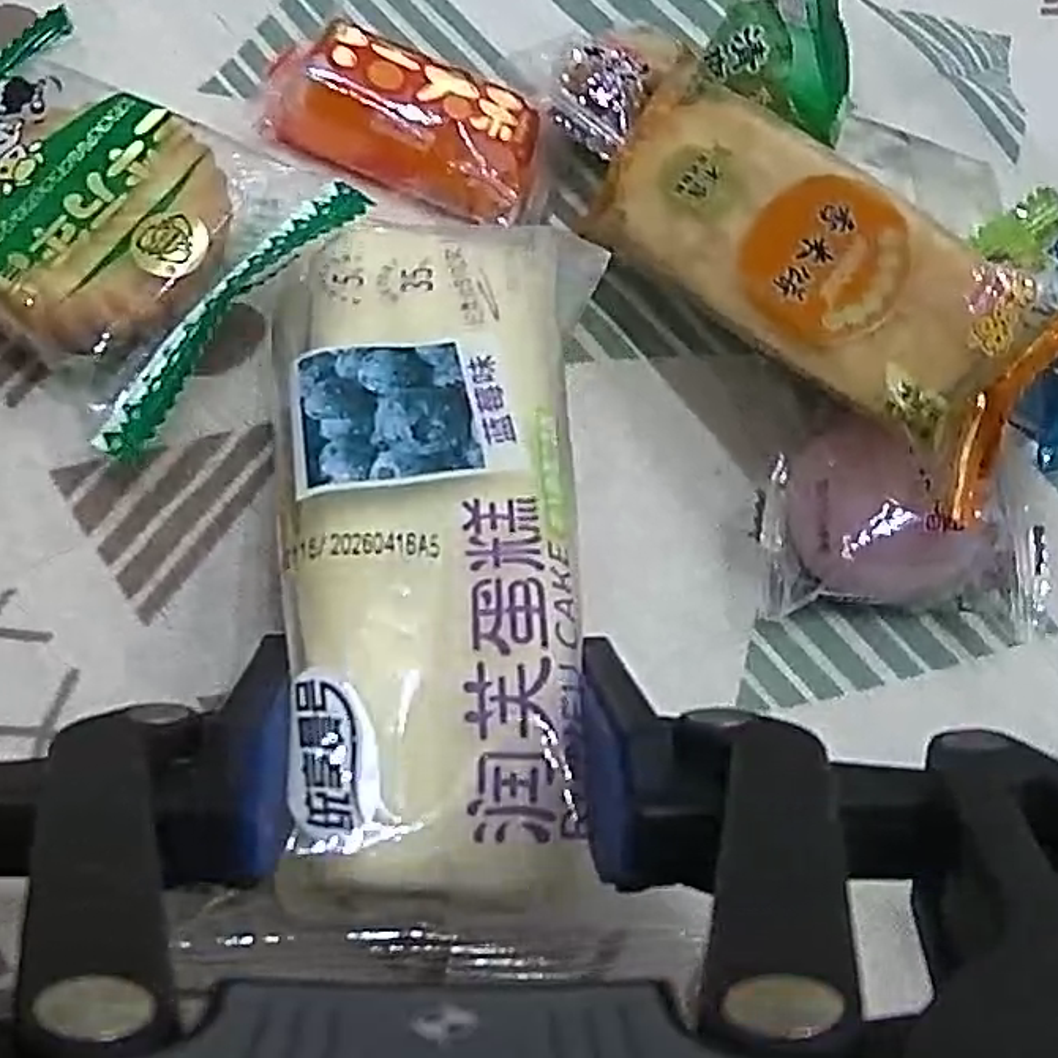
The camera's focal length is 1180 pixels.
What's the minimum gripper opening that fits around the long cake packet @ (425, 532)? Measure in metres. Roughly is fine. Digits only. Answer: 0.04
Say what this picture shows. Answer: A gripper with black and blue jaws is around a wrapped cake with a blueberry picture on it, with several other wrapped snacks lying on a patterned cloth behind it.
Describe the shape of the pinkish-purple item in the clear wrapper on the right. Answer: It is round.
